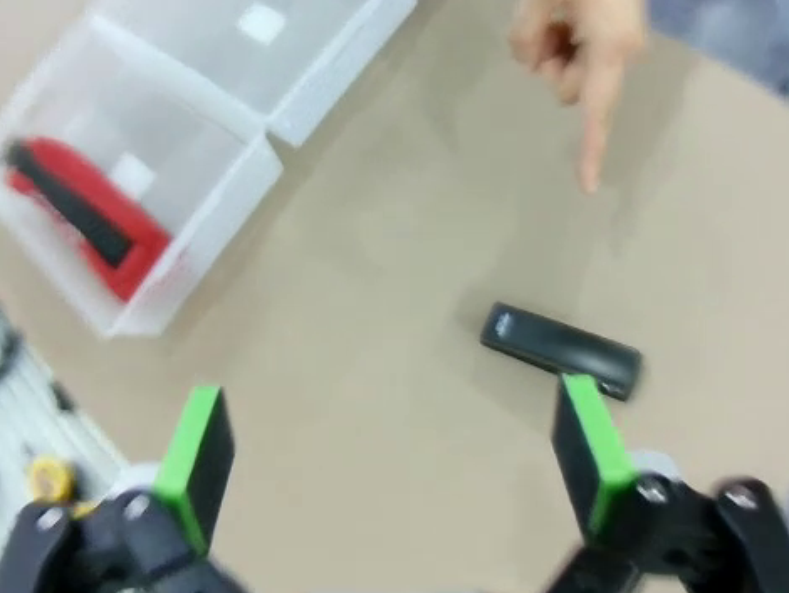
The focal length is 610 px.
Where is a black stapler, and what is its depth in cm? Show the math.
Pixel: (558, 348)
Edge pixels: (553, 372), (572, 325)
Size in pixels = sqrt((572 - 553)**2 + (372 - 325)**2) = 51 px
Actual size ~ 3.4 cm
Depth = focal length * actual size / size in pixels = 610 * 3.4 / 51 = 40.7 cm
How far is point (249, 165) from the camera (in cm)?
48.3
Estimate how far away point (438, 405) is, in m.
0.444
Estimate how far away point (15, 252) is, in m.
0.589
